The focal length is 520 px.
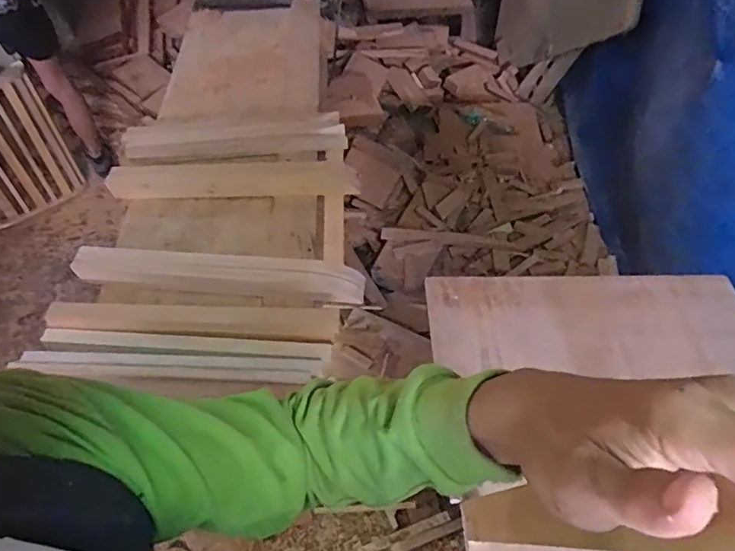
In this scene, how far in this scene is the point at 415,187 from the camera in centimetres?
191.7

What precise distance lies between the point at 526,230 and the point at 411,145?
700 millimetres

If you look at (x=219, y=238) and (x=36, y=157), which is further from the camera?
(x=36, y=157)

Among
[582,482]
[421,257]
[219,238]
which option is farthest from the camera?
[421,257]

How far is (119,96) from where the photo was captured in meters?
2.442

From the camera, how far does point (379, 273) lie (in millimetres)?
1721

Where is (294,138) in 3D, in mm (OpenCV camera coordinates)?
(-163, -301, 1130)

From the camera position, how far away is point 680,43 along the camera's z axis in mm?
1605

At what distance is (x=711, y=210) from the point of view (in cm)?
142.8

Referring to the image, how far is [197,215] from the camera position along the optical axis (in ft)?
3.446

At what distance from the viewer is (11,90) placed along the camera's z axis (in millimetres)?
1899

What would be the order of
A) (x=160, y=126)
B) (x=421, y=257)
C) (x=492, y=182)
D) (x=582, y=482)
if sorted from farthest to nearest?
(x=492, y=182) > (x=421, y=257) > (x=160, y=126) > (x=582, y=482)

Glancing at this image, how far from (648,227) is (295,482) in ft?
5.296

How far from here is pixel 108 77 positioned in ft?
7.864

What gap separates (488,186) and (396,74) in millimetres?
690

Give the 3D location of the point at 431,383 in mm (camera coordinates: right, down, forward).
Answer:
(38, 66, 319)

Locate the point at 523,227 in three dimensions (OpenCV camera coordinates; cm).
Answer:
(55.3, -17.0, 190.1)

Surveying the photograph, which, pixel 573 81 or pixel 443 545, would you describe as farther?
pixel 573 81

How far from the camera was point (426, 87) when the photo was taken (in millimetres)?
2344

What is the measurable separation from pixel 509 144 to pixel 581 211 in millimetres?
422

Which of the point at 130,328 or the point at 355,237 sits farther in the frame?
the point at 355,237

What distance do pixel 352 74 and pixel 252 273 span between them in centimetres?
165.1

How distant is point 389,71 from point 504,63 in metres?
0.549
